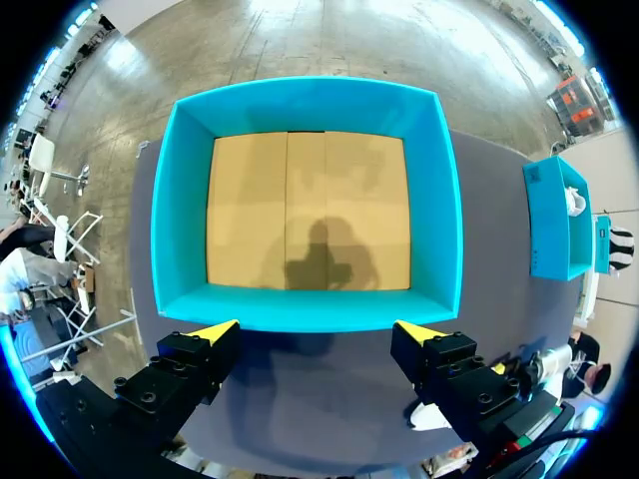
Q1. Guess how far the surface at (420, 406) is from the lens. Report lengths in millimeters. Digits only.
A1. 315

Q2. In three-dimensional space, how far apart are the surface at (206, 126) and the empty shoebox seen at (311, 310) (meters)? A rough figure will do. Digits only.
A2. 0.34

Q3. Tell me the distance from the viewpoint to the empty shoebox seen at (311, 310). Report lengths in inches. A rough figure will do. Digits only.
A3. 10

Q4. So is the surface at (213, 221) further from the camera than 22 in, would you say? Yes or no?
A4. no

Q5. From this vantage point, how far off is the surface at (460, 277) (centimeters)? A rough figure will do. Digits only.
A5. 20

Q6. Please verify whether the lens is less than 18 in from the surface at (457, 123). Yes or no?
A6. no

